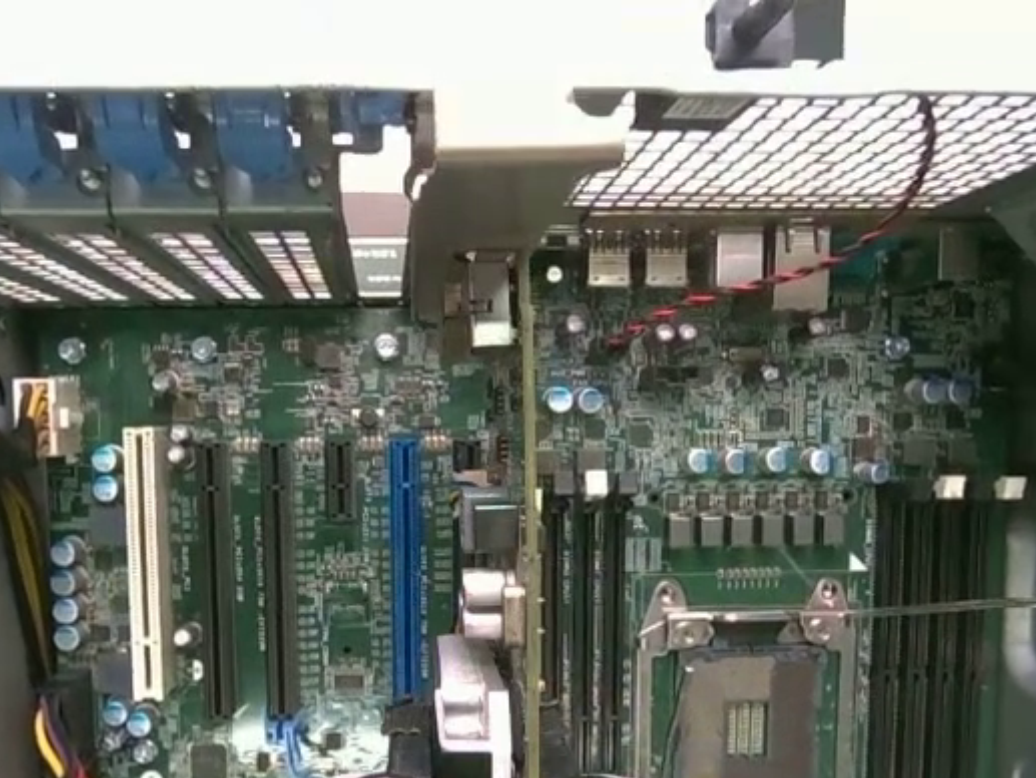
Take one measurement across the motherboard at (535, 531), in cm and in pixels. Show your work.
Real size ~ 27.1 cm
Opposite edges: (54, 543), (877, 523)
Size in the image = sqrt((877 - 54)**2 + (543 - 523)**2) = 823 px
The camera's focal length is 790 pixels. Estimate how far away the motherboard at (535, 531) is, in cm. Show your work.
Depth = focal length * real size / size in the image = 790 * 27.1 / 823 = 26.0 cm
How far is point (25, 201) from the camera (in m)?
0.143
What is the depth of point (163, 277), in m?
0.204
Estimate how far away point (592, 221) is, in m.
0.226
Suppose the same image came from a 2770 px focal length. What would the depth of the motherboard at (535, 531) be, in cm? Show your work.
Depth = focal length * real size / size in the image = 2770 * 27.1 / 823 = 91.2 cm
